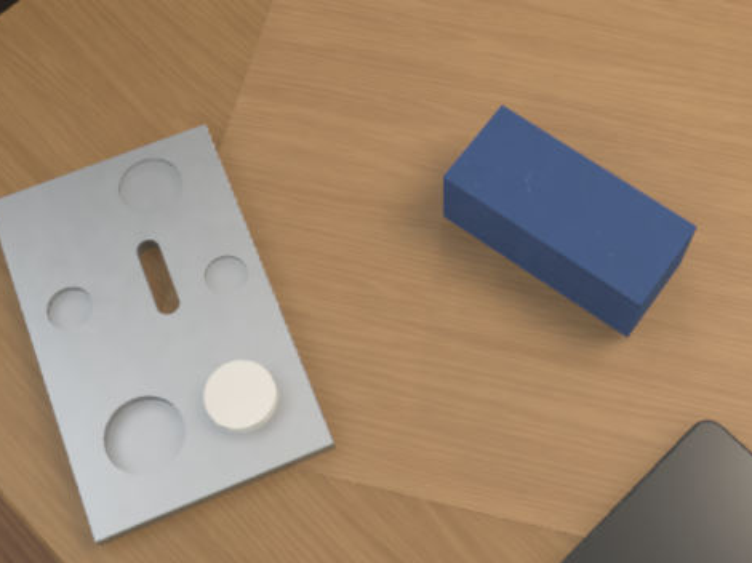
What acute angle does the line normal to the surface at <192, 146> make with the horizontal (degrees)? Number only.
90
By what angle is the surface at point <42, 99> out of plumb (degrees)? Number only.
90
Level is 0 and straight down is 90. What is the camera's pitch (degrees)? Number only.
67
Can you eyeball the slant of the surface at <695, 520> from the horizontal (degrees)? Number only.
0
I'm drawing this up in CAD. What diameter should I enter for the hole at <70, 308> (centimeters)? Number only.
2.4
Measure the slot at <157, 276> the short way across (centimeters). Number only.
1.3
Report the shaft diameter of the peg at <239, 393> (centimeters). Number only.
3.6
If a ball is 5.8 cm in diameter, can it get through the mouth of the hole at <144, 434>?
No.
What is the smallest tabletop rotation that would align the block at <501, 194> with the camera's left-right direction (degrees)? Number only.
37
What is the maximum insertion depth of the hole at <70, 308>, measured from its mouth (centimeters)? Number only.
0.4
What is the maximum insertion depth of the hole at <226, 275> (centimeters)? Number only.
0.3
